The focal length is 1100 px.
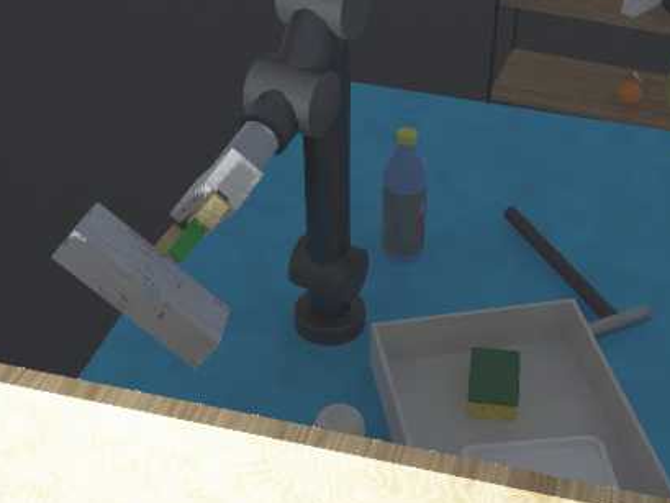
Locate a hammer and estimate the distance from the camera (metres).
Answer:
(577, 282), 1.674 metres

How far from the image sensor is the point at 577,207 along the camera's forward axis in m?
1.874

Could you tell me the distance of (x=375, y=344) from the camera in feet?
4.920

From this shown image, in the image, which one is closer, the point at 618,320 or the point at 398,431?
the point at 398,431

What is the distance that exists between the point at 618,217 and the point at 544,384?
0.449 m

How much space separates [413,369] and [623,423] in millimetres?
310

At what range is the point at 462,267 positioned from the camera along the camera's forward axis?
5.718ft

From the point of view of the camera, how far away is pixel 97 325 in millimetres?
2892

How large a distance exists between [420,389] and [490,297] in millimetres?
236

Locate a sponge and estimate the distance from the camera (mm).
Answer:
(493, 384), 1474 mm

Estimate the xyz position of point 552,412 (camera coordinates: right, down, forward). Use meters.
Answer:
(0.299, 0.221, 1.482)

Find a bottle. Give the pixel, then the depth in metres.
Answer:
[403, 200], 1.678 metres

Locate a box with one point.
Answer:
[144,285]

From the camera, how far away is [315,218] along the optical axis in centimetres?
148.9

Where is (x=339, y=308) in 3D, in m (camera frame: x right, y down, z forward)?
(0.007, 0.083, 1.585)

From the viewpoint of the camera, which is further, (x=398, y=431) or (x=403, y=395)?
(x=403, y=395)

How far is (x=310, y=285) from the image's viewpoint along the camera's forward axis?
155.6 centimetres

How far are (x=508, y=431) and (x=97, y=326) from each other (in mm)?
1663

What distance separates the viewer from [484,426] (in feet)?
4.799

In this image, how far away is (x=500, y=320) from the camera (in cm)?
155.6
